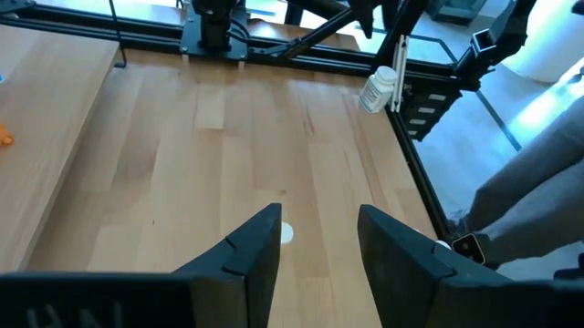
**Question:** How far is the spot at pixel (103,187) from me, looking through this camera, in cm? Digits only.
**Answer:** 38.5

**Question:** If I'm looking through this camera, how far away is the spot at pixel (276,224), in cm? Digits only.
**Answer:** 8.8

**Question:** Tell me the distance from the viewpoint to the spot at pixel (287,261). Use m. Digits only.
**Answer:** 0.385

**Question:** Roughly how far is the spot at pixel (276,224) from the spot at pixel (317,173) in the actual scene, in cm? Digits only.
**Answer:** 39.7

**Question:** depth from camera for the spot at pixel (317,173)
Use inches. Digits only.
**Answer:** 19.0

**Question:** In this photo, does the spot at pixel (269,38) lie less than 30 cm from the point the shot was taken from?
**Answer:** no

